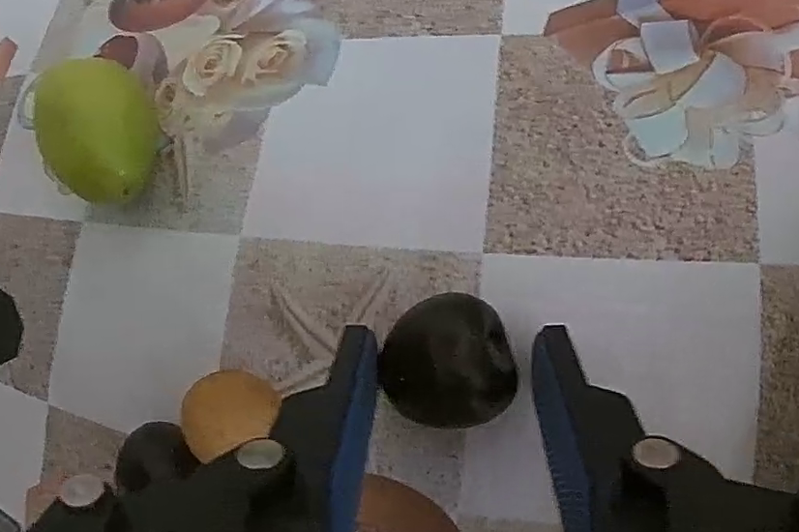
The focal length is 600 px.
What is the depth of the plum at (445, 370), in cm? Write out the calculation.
True span: about 2.8 cm
Edges: (422, 300), (465, 429)
Apparent span = sqrt((465 - 422)^2 + (429 - 300)^2) = 136 px
Depth = focal length * true span / apparent span = 600 * 2.8 / 136 = 12.4 cm
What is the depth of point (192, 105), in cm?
17.4
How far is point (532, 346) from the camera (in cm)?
13.0
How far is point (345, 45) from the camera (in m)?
0.168
